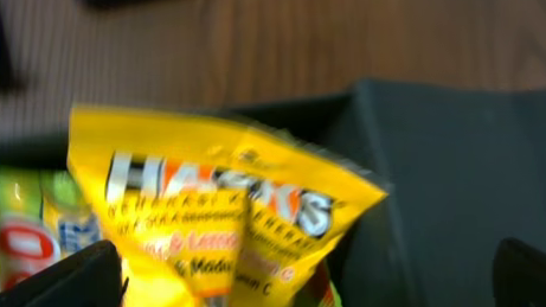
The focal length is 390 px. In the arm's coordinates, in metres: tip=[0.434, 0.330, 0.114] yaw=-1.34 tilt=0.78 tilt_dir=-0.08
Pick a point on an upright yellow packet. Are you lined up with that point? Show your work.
Upright yellow packet: at (210, 228)
Going straight down, the gripper lands at: (254, 262)
Error right in the picture ≈ -0.019 m
Error up in the picture ≈ 0.012 m
Picture right, in the arm's axes = (cos(yaw), sin(yaw)) = (cos(-1.34), sin(-1.34)) = (0.229, -0.973)
Picture up, in the arm's axes = (-sin(yaw), cos(yaw)) = (0.973, 0.229)
Move = error right × picture right + error up × picture up = -0.019 × (0.229, -0.973) + 0.012 × (0.973, 0.229) = (0.007, 0.021) m
New position = tip + move = (0.434, 0.330) + (0.007, 0.021) = (0.441, 0.351) m
Length of the move = √(0.007² + 0.021²) = 0.022 m
Lined up (within 0.02 m)? 0.022 ≥ 0.02, so no
